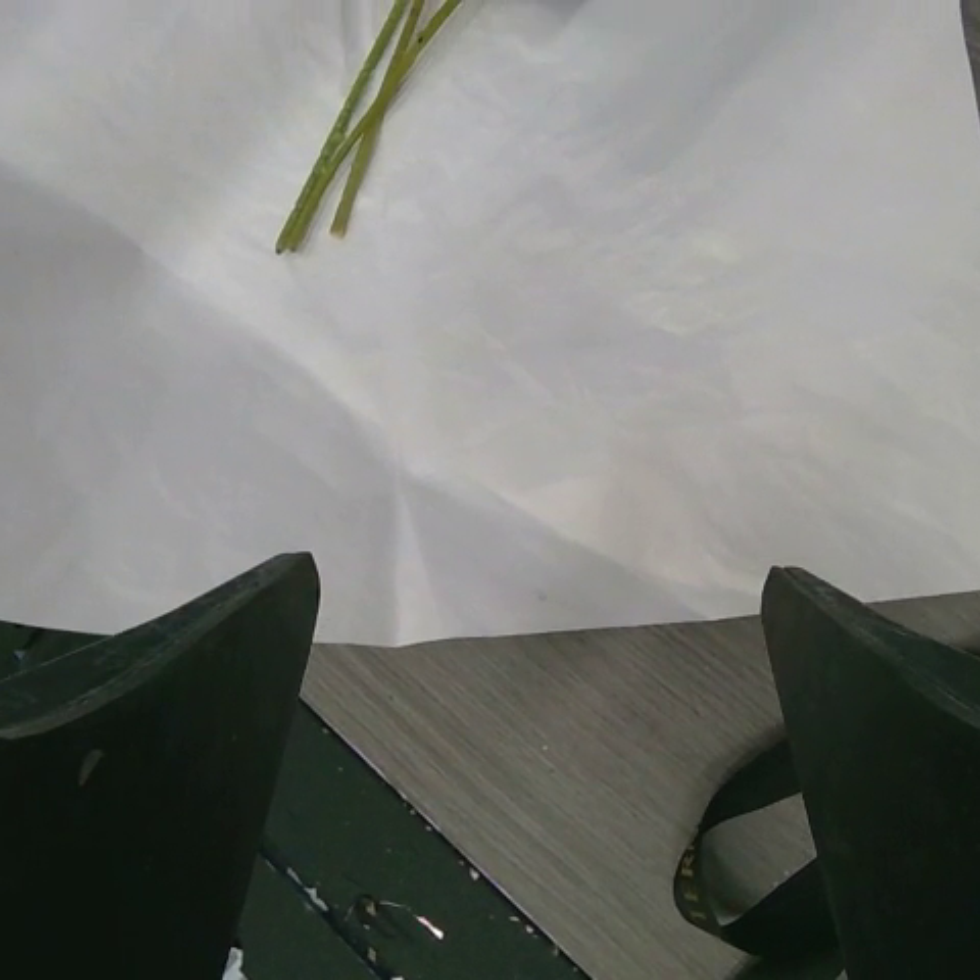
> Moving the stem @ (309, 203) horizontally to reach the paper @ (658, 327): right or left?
right
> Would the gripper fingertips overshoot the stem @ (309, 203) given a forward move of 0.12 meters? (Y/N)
N
